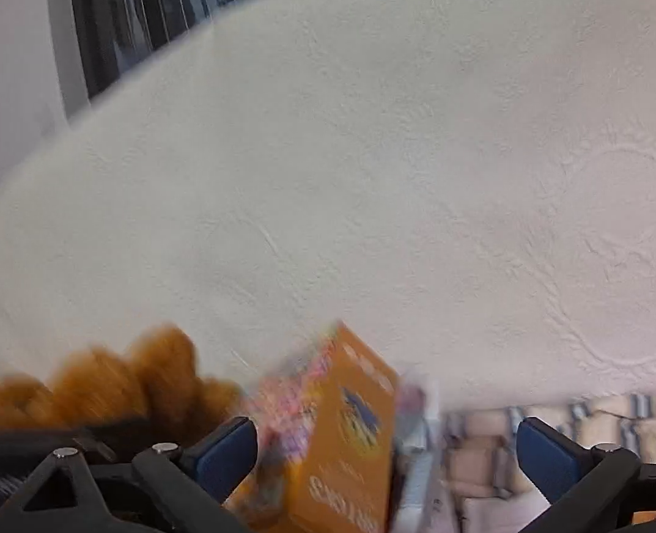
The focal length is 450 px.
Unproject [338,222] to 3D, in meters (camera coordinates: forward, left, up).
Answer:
(0.391, -0.009, 0.038)

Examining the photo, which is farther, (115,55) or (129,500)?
(115,55)

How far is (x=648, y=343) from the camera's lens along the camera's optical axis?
28.3 centimetres

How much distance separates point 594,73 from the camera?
0.892ft

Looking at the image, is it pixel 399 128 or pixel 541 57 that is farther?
pixel 399 128

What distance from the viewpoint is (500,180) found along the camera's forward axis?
31.8cm

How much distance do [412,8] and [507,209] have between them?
18.6 centimetres

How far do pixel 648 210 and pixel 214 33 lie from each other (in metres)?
0.449

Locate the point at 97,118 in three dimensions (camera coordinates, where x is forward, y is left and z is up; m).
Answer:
(0.555, 0.320, 0.210)

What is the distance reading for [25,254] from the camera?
678 millimetres

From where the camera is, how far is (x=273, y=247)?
429 mm

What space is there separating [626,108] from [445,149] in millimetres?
142

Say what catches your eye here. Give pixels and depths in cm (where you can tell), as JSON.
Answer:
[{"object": "plush toy", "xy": [100, 382]}, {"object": "striped bedsheet", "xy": [651, 430], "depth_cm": 26.2}]

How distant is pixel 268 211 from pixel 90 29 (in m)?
1.206

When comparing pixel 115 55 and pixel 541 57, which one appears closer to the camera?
pixel 541 57

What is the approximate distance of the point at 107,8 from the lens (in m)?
1.134

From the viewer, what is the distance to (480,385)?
1.147 feet

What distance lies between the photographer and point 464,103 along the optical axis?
324 mm
